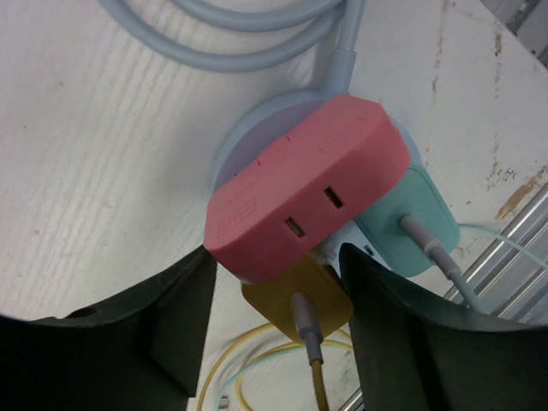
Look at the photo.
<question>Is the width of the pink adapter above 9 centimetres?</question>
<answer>No.</answer>
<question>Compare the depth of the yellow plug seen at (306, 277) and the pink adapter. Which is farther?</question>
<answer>The yellow plug is more distant.</answer>
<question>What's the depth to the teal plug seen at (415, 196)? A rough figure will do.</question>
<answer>The camera is 13 centimetres from the teal plug seen at (415, 196).</answer>
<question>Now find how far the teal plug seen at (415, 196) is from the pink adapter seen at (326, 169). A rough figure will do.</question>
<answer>That's roughly 5 centimetres.</answer>
